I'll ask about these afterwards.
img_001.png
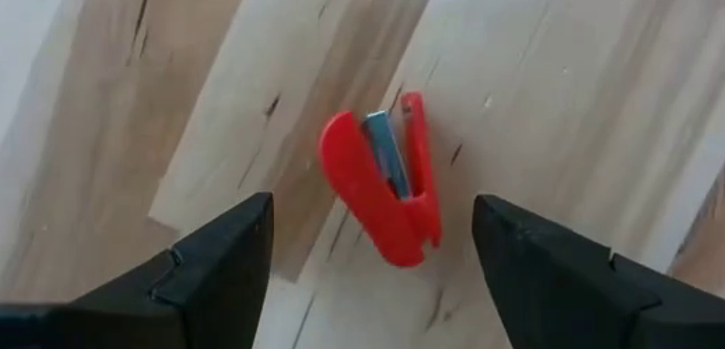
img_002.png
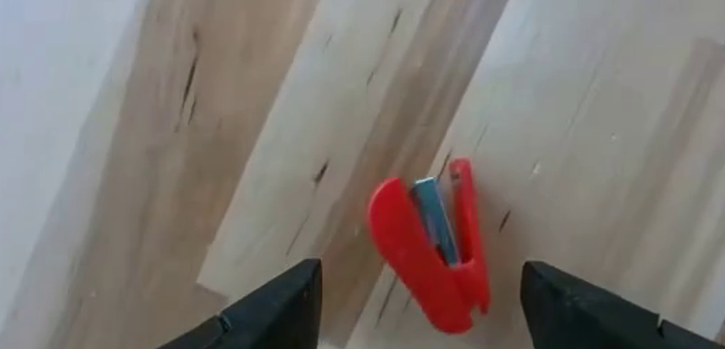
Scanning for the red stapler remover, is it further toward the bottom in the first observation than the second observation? no
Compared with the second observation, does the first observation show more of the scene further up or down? down
